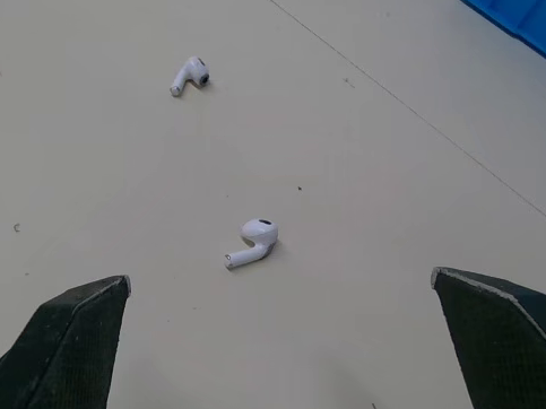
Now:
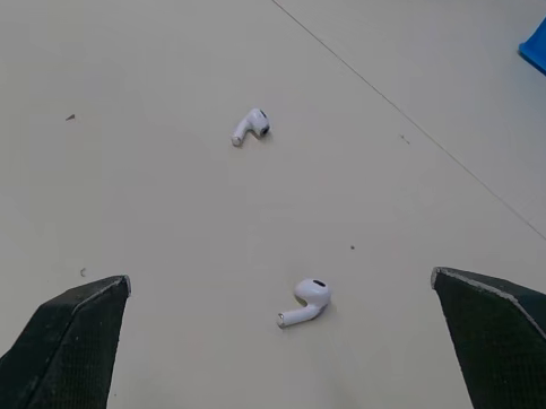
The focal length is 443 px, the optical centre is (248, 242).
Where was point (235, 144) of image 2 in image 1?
[174, 94]
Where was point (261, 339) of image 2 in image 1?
[209, 281]
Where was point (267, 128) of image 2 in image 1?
[206, 76]
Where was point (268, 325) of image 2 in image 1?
[216, 268]
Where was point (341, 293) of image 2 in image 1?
[289, 232]
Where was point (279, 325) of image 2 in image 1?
[227, 267]
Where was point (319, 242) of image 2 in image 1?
[264, 185]
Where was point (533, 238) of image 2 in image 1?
[477, 172]
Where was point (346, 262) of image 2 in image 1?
[293, 203]
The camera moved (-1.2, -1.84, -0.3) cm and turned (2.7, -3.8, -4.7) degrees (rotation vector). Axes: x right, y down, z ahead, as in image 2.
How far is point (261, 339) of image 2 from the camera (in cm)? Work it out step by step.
Same point in image 1: (209, 281)
Lens distortion: small
Without the rotation = (209, 281) rotated by (-2.7, 3.8, 4.7) degrees = (234, 300)
Shift in y = 300 - 339 = -39 px
Pixels from centre = 300 - 242 = 58 px
Depth = (focal length * move down - pixels from centre * move ahead) / shift = (443 * (-1.84) - 58 * (-0.3)) / (-39) = (-815.12 - (-17.4)) / (-39) = -797.72 / (-39) = 20.5 cm
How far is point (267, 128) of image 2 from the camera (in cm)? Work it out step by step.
Same point in image 1: (206, 76)
Lens distortion: small
Without the rotation = (206, 76) rotated by (-2.7, 3.8, 4.7) degrees = (249, 98)
Shift in y = 98 - 128 = -30 px
Pixels from centre = 98 - 242 = -144 px
Depth = (focal length * move down - pixels from centre * move ahead) / shift = (443 * (-1.84) - (-144) * (-0.3)) / (-30) = (-815.12 - 43.2) / (-30) = -858.32 / (-30) = 28.6 cm
